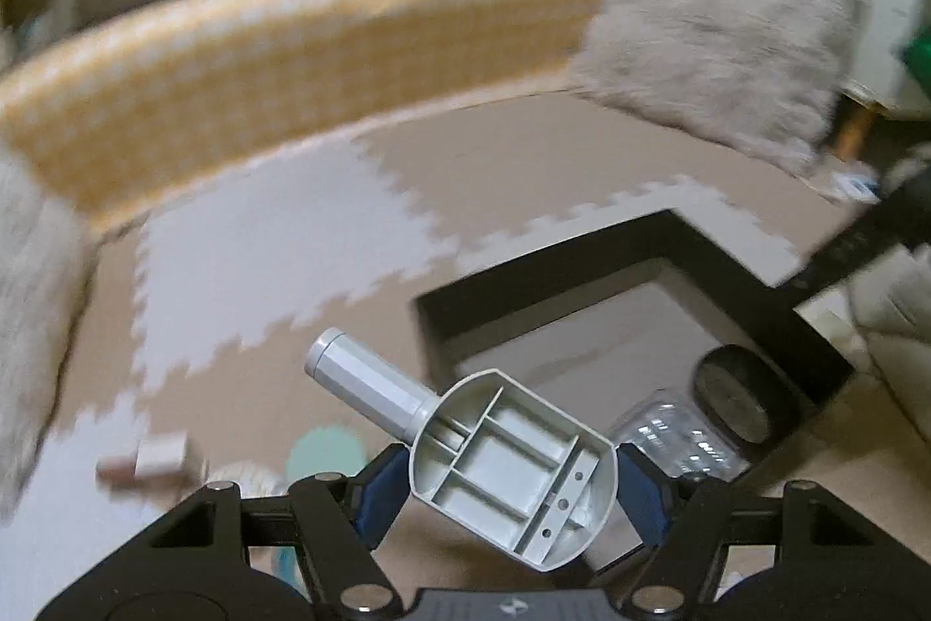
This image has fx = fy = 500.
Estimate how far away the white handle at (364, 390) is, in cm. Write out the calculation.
True size ~ 1.7 cm
Edges: (353, 408), (384, 361)
Size in the image = sqrt((384 - 353)**2 + (408 - 361)**2) = 56 px
Distance from the camera = focal length * true size / size in the image = 500 * 1.7 / 56 = 15.2 cm
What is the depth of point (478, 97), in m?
0.619
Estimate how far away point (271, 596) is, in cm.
5.6
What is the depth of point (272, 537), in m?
0.088
